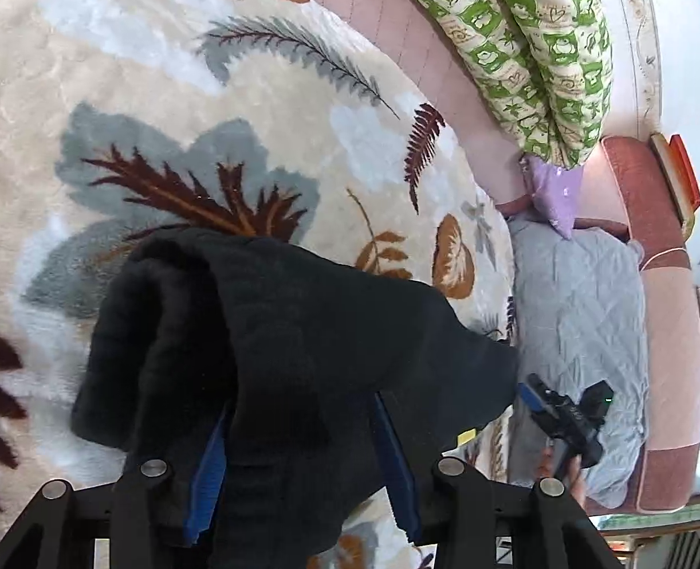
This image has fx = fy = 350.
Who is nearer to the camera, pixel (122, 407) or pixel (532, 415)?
pixel (122, 407)

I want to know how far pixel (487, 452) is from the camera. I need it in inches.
17.8

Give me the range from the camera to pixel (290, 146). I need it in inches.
8.2

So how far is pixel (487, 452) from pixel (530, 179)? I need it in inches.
18.8

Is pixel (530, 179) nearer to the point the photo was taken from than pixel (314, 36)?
no

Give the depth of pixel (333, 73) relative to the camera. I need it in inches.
10.8

